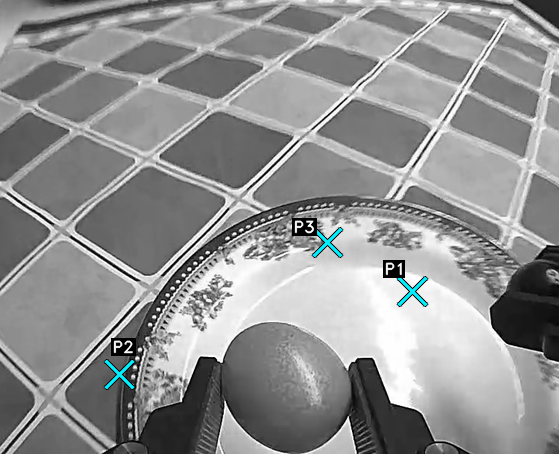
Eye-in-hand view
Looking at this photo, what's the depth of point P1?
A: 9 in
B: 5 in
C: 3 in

A

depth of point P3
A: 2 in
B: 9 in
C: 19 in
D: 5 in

B

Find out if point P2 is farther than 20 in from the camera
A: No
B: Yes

A

